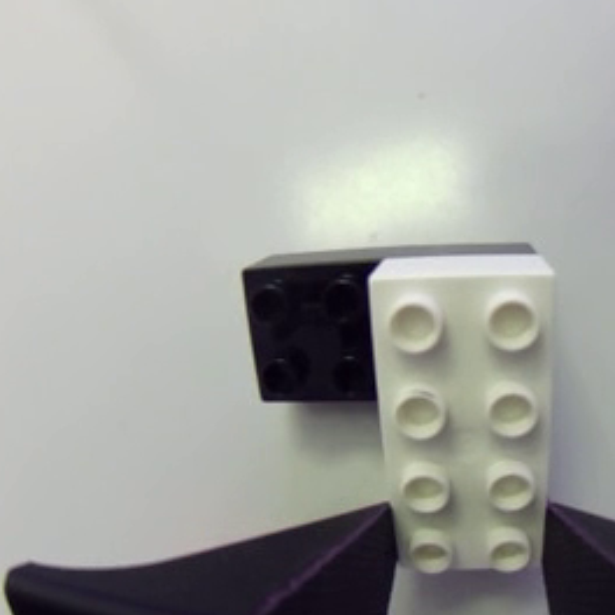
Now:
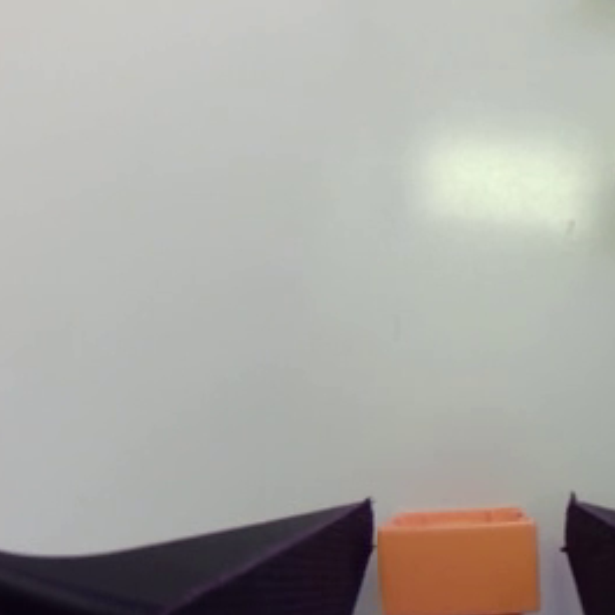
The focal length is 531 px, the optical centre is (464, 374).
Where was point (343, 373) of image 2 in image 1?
[104, 485]
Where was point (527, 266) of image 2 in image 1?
[199, 334]
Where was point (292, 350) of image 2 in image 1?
[69, 480]
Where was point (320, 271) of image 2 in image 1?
[67, 407]
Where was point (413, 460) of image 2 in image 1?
[170, 539]
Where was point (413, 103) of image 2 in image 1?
[94, 229]
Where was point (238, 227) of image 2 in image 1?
[13, 394]
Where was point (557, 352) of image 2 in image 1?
[243, 402]
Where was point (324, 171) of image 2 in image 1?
[50, 321]
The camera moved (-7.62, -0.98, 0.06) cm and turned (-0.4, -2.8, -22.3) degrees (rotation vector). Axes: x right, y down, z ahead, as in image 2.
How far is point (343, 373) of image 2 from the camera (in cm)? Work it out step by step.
In image 1: (104, 485)
Lens distortion: too large to triangulate
Depth ≈ 13.7 cm
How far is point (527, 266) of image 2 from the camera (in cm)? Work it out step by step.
In image 1: (199, 334)
Lens distortion: too large to triangulate
Depth ≈ 14.1 cm
